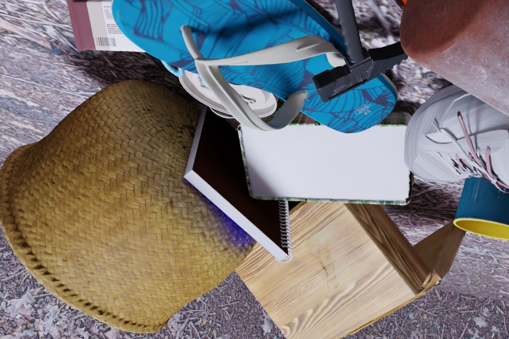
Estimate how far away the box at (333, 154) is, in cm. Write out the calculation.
Edge pixels: (243, 163), (404, 159)
Real size: about 19.3 cm
Size in the image = sqrt((404 - 243)^2 + (163 - 159)^2) = 161 px
Focal length: about 540 px
Depth = focal length * real size / size in the image = 540 * 19.3 / 161 = 64.7 cm
